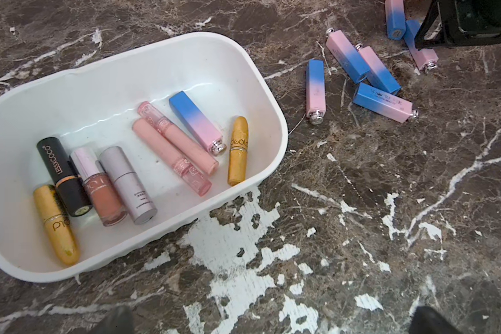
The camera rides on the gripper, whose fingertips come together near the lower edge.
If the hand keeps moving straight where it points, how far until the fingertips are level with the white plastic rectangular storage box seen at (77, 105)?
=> 218 millimeters
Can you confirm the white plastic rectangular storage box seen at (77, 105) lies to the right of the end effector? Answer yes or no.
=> no
